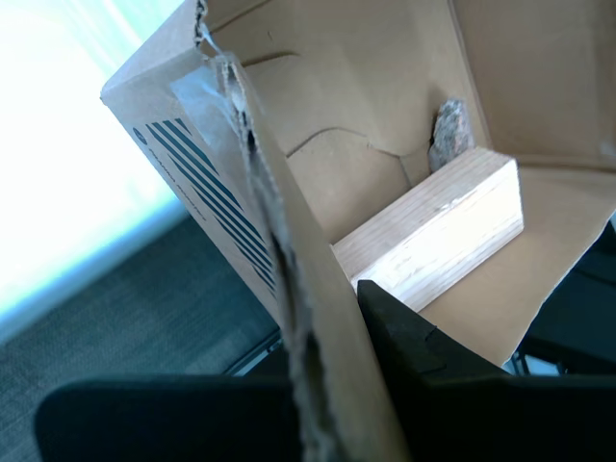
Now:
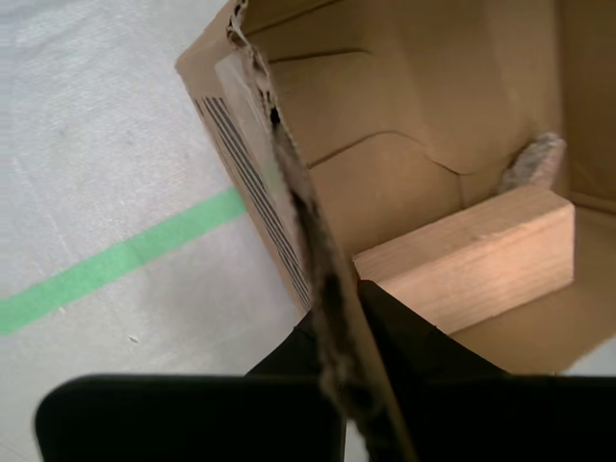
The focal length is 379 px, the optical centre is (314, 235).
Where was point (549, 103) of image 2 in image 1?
[465, 73]
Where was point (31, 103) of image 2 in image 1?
out of view
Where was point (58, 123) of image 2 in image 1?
out of view
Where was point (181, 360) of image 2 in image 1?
hidden
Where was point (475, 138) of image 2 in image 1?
[409, 115]
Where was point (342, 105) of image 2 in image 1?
[278, 105]
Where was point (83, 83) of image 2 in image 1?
out of view
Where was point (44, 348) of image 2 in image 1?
out of view
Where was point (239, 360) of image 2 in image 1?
hidden
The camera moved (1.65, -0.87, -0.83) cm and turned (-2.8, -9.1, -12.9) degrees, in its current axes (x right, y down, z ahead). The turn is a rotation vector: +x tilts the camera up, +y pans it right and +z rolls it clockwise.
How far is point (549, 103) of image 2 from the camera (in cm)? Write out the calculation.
Match in image 1: (465, 73)
Lens distortion: small
With the camera's turn undone = (465, 73) rotated by (2.8, 9.1, 12.9) degrees = (584, 84)
Parallax in x = 584 − 549 = 35 px
Pixels from centre = 584 − 314 = 270 px
Depth = (focal length × move right − pixels from centre × move ahead) ÷ parallax = (379 × 1.65 − 270 × (-0.83)) ÷ 35 = (625.35 − (-224.1)) ÷ 35 = 849.45 ÷ 35 = 24.3 cm
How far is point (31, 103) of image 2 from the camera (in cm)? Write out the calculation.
Match in image 1: out of view, so can't triangulate
Depth ≈ 22.3 cm
